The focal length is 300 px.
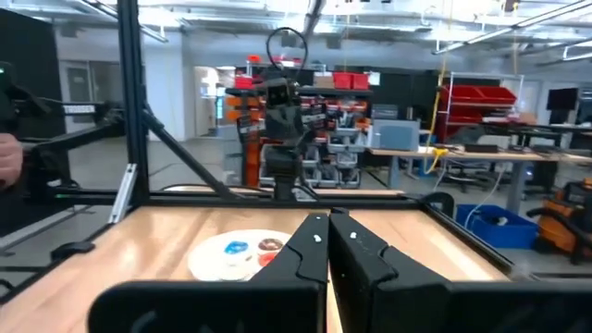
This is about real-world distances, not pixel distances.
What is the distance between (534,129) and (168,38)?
5.149 meters

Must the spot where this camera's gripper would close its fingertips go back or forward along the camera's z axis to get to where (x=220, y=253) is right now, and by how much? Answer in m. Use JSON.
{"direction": "forward", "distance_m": 0.384}

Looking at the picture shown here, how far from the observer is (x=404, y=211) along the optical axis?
30.47 inches

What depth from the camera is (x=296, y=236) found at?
7.9 cm

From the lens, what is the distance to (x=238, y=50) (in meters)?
5.001

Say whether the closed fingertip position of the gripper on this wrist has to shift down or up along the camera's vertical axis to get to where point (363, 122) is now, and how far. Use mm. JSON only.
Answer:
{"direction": "up", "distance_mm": 367}

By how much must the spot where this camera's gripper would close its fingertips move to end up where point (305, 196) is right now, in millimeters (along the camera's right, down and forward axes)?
(12, 58, 692)

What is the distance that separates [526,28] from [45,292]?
233.65 inches

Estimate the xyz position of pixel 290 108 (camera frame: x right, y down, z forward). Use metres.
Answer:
(-0.012, -0.116, 0.589)

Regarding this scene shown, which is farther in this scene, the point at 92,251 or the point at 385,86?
the point at 385,86

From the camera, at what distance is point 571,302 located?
3.4 centimetres

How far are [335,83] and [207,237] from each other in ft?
6.492

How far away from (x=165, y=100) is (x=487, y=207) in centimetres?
477.9

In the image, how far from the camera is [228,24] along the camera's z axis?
4.830 meters

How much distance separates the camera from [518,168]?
2.678 metres

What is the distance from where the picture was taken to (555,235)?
7.217 ft

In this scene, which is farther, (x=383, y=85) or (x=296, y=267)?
(x=383, y=85)

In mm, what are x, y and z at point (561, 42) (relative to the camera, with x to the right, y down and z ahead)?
(4009, -1904, 4498)

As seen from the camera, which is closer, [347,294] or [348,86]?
[347,294]

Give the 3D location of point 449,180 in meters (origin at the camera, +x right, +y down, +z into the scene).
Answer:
(1.812, 0.155, 3.557)

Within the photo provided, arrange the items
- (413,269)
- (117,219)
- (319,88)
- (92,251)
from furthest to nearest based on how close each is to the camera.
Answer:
(319,88) > (117,219) > (92,251) > (413,269)

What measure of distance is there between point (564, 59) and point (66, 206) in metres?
6.306

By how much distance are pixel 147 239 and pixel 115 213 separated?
0.133 meters

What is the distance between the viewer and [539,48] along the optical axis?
181.63 inches

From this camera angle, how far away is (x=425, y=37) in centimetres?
461.9

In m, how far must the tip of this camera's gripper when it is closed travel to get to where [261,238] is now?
0.461

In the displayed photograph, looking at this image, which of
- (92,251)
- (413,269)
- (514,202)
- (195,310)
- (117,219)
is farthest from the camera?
(514,202)
